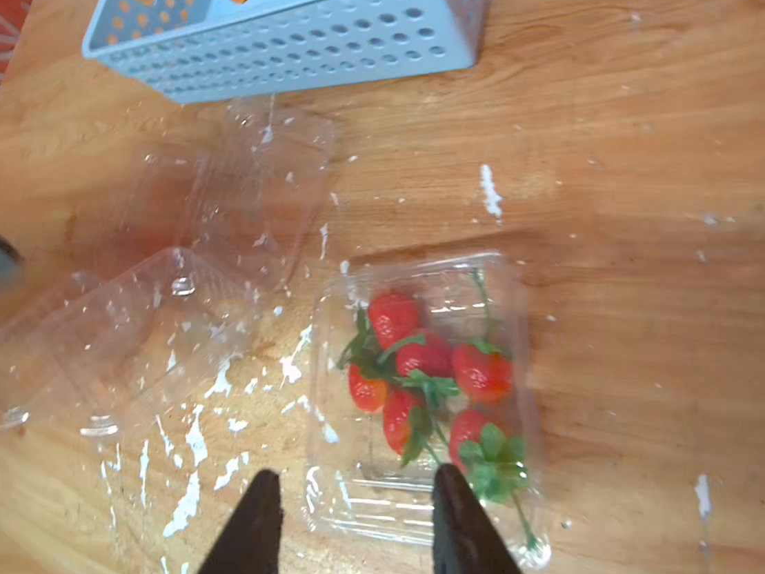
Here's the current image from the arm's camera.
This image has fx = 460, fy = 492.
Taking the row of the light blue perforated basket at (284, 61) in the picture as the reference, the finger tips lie below it.
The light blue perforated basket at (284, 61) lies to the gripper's left.
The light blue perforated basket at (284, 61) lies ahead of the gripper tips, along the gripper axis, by 0.240 m.
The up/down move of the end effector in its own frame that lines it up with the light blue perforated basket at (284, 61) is 0.046 m up.
